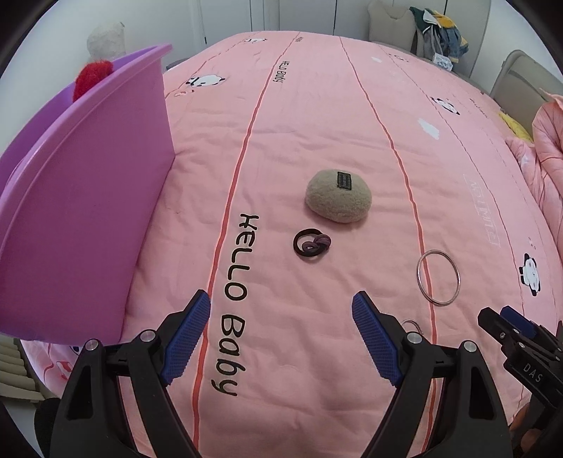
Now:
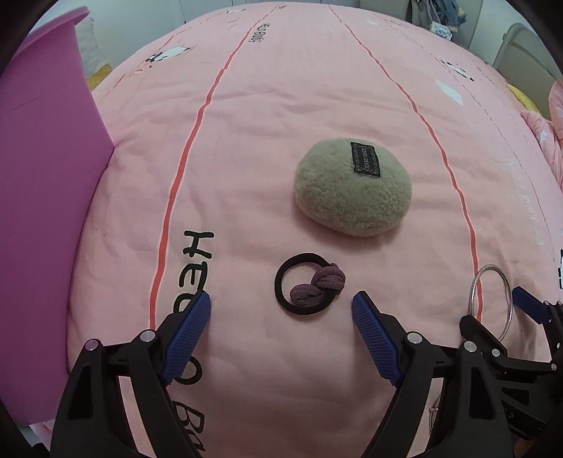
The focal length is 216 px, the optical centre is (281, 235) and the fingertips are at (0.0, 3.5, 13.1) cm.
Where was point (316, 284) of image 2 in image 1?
[315, 242]
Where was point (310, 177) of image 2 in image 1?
[314, 189]
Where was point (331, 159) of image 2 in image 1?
[326, 180]
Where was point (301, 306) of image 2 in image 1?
[307, 251]
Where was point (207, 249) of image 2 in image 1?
[254, 224]
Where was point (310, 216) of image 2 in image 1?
[313, 209]
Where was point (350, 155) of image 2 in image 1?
[336, 178]
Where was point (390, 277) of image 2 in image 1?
[357, 245]
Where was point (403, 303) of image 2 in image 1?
[365, 260]
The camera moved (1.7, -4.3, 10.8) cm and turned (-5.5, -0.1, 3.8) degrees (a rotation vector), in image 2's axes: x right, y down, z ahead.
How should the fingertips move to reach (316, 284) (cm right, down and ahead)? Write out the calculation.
In image 1: (315, 242)
Lens distortion: small
Without the rotation = (315, 242) rotated by (5.5, 0.1, -3.8) degrees = (315, 219)
Shift in y = 219 - 284 = -65 px
Pixels from centre = 219 - 235 = -16 px
Depth = (focal length × move down - pixels from centre × move ahead) / shift = (216 × (-4.3) - (-16) × 10.8) / (-65) = (-928.8 - (-172.8)) / (-65) = -756 / (-65) = 11.6 cm
Right of the camera = (x - centre x) × depth / focal length = (316 - 281) × 11.6 / 216 = 1.9 cm
Down from the camera = (y - centre y) × depth / focal length = (284 - 235) × 11.6 / 216 = 2.6 cm
Offset = (right, down, depth) - fingertips = (1.9, 2.6, 11.6) - (0.0, 3.5, 13.1) = (1.9, -0.9, -1.5) cm
Between the fingers? maybe
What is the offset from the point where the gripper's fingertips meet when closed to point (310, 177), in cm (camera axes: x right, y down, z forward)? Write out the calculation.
In image 1: (314, 189)
Lens distortion: too large to triangulate
Depth ≈ 11.6 cm
Right of the camera = (x - centre x) × depth / focal length = (310 - 281) × 11.6 / 216 = 1.6 cm
Down from the camera = (y - centre y) × depth / focal length = (177 - 235) × 11.6 / 216 = -3.1 cm
Offset = (right, down, depth) - fingertips = (1.6, -3.1, 11.6) - (0.0, 3.5, 13.1) = (1.6, -6.6, -1.5) cm
Between the fingers? no
